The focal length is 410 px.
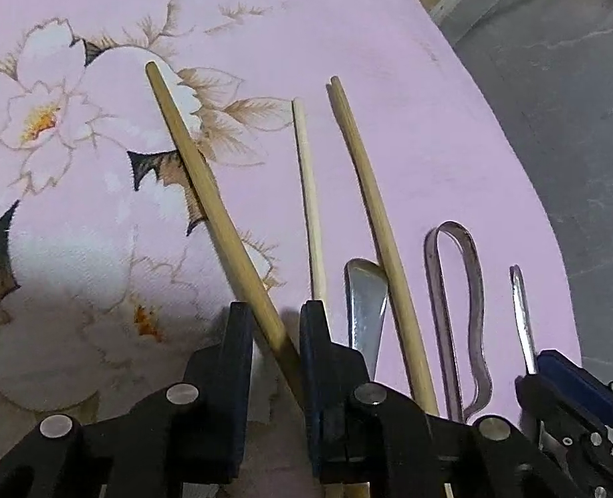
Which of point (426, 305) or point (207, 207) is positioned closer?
point (207, 207)

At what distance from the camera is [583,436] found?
0.140 m

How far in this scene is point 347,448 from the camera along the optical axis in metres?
0.074

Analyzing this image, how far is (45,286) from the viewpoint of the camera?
9.6 cm

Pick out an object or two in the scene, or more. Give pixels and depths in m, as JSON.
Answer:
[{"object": "thick wooden chopstick", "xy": [202, 188], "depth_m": 0.133}, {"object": "steel spoon", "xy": [366, 302], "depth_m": 0.151}, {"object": "metal peeler", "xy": [453, 295], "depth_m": 0.174}, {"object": "thin chopstick", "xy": [309, 188], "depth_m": 0.158}]

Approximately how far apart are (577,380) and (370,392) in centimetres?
14.9

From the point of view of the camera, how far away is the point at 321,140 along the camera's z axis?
17.1 cm

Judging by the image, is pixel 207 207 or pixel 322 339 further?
pixel 207 207

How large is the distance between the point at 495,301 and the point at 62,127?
0.657ft

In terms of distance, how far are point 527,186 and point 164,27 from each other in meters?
0.240

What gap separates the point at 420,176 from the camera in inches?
7.59

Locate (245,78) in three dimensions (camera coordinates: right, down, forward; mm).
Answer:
(-25, -72, 162)

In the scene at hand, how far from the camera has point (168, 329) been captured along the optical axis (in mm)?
111

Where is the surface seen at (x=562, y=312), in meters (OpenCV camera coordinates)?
(0.161, 0.043, 0.220)

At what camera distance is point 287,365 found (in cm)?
12.5

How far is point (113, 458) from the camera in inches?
2.56

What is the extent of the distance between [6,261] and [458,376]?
6.65 inches

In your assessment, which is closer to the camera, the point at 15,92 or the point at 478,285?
the point at 15,92
